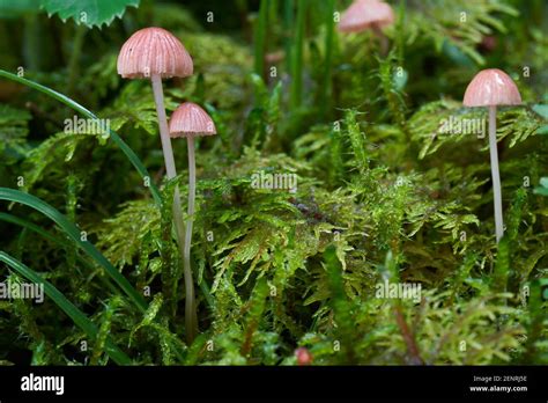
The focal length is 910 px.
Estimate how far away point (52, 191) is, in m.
0.230
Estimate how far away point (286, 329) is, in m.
0.191
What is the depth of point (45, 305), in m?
0.200
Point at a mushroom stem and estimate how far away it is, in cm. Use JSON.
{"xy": [176, 209], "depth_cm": 18.9}
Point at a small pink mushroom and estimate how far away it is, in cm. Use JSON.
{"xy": [158, 66], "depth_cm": 17.8}
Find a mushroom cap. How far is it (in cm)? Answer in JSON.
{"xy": [154, 56], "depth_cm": 17.7}
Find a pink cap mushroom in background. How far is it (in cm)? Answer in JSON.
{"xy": [490, 99], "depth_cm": 18.0}
